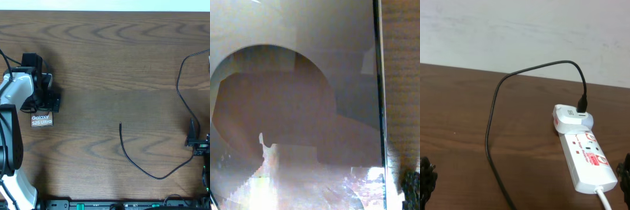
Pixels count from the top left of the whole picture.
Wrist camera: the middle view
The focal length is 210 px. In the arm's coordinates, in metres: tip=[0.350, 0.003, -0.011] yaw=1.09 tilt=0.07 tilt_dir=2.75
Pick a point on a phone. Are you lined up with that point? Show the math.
Phone: pixel (286, 91)
Going straight down, the gripper lands at: (311, 182)
Gap right in the picture ≈ -0.009 m
Gap up in the picture ≈ 0.046 m
Picture right, in the arm's axes = (cos(yaw), sin(yaw)) = (cos(1.09), sin(1.09)) = (0.462, 0.887)
Picture up, in the arm's axes = (-sin(yaw), cos(yaw)) = (-0.887, 0.462)
Move = gap right · picture right + gap up · picture up = -0.009 · (0.462, 0.887) + 0.046 · (-0.887, 0.462) = (-0.045, 0.013) m
New position = tip + move = (0.350, 0.003) + (-0.045, 0.013) = (0.305, 0.016) m
Length of the move = √((-0.045)² + 0.013²) = 0.047 m
Lined up (within 0.02 m)? 0.047 ≥ 0.02, so no
